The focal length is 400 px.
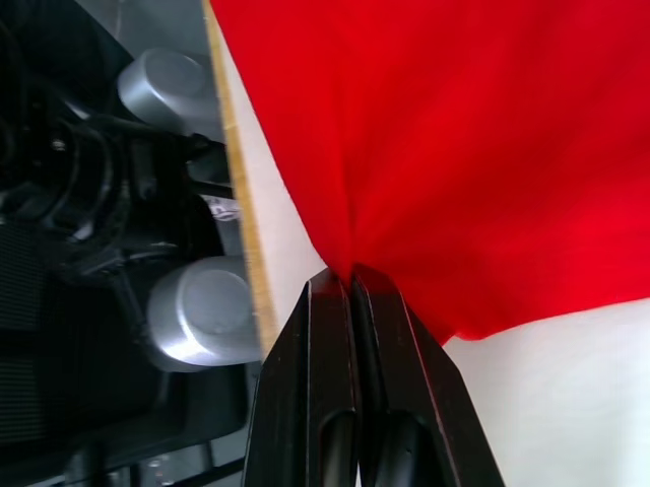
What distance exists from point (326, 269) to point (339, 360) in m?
0.03

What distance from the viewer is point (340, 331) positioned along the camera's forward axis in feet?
0.21

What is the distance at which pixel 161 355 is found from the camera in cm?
29.2

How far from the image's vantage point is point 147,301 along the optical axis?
29.4 cm

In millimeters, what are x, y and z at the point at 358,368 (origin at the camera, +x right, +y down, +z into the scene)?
(5, 21, 64)

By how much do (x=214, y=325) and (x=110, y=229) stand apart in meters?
0.10

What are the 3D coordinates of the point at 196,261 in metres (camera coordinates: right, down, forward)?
(-0.098, 0.016, 0.303)

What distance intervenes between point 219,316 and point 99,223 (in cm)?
10.4

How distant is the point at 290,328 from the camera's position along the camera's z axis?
2.74 inches

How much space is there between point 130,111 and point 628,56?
0.39 m

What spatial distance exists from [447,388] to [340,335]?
0.02m

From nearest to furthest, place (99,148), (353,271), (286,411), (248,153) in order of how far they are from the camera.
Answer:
(286,411)
(353,271)
(248,153)
(99,148)

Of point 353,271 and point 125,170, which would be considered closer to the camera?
point 353,271

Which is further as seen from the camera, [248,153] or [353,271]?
[248,153]

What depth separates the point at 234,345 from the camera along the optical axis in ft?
0.98

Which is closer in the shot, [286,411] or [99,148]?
[286,411]

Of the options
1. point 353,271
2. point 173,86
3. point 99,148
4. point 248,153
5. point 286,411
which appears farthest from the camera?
point 173,86

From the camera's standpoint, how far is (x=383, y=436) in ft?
0.19

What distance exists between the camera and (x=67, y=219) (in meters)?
0.23

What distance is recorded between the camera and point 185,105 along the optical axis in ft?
1.22

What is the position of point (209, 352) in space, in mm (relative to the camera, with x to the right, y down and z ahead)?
(-82, 80, 284)

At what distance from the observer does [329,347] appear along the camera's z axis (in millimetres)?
62
